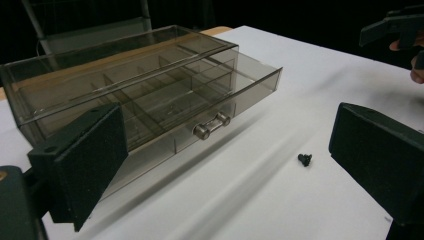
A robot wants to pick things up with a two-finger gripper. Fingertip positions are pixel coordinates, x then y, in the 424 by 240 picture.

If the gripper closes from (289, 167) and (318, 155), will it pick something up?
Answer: Yes

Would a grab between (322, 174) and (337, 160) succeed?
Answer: No

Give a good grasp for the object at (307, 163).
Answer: [[302, 152], [305, 173]]

